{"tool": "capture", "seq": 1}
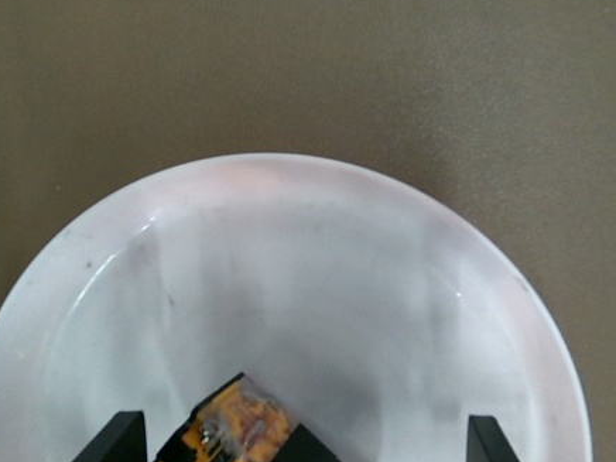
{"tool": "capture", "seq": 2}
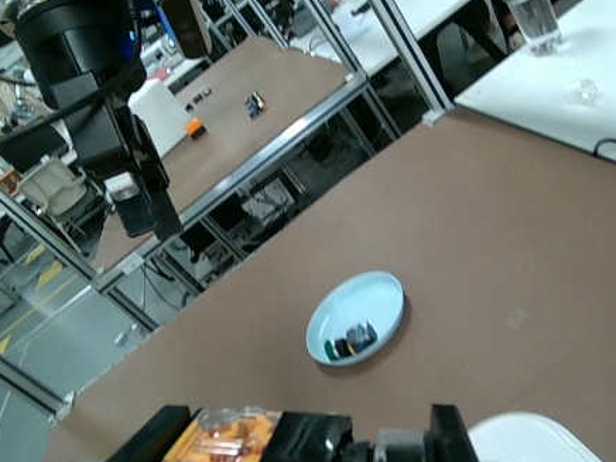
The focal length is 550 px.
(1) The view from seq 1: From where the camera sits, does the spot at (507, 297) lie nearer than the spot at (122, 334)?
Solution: yes
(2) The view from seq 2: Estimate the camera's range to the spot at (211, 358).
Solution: about 1090 mm
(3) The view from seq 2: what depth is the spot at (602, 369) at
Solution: about 581 mm
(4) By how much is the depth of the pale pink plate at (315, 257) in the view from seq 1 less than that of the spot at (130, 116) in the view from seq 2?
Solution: 213 mm
